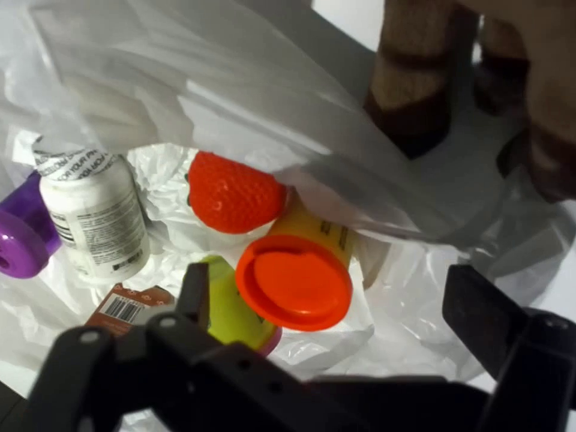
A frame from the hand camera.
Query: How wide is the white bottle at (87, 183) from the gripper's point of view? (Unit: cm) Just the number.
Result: 4.4
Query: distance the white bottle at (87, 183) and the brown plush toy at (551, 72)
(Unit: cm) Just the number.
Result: 18.9
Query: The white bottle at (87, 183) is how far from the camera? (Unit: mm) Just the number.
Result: 215
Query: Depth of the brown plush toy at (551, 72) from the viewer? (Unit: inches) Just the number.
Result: 3.4
